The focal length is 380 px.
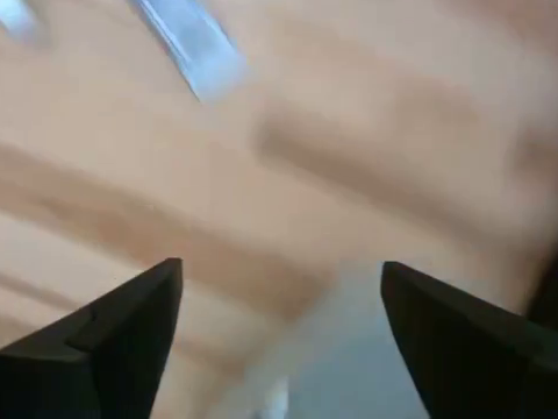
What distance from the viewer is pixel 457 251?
261 mm

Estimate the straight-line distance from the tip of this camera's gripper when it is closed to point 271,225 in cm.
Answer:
13.3

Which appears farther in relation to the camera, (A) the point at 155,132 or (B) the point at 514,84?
(B) the point at 514,84

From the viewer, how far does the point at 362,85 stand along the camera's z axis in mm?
239

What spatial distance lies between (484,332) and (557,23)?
10.53 inches

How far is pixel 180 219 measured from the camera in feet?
0.766

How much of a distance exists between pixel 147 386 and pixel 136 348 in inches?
0.52

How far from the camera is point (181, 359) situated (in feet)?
0.803

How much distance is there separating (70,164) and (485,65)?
0.266 metres

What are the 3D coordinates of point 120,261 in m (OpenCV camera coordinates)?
(-0.101, 0.033, 0.231)

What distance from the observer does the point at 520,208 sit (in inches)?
10.37

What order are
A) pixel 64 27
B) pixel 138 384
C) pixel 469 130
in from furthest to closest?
pixel 469 130, pixel 64 27, pixel 138 384

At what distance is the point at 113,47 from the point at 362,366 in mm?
258

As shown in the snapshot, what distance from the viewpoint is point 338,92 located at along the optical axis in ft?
0.778

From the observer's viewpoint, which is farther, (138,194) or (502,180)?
(502,180)

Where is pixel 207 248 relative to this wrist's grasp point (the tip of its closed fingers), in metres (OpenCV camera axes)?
(-0.047, 0.006, 0.128)

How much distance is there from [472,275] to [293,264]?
0.123 m

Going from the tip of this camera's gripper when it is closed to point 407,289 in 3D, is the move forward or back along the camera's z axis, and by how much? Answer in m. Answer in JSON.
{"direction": "back", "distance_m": 0.018}

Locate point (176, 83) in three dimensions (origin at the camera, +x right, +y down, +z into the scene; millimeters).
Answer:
(-62, -76, 223)

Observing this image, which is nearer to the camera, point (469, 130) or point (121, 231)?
point (121, 231)

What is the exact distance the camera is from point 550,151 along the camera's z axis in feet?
0.857

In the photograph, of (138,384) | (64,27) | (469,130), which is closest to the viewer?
(138,384)

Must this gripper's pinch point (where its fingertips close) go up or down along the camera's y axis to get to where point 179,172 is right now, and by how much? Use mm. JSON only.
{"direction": "up", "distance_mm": 42}

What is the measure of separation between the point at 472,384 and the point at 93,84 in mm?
232

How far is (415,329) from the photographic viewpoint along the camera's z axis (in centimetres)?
8.9

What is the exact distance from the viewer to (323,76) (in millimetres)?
235

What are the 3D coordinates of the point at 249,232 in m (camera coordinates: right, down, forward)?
(-0.019, 0.014, 0.240)
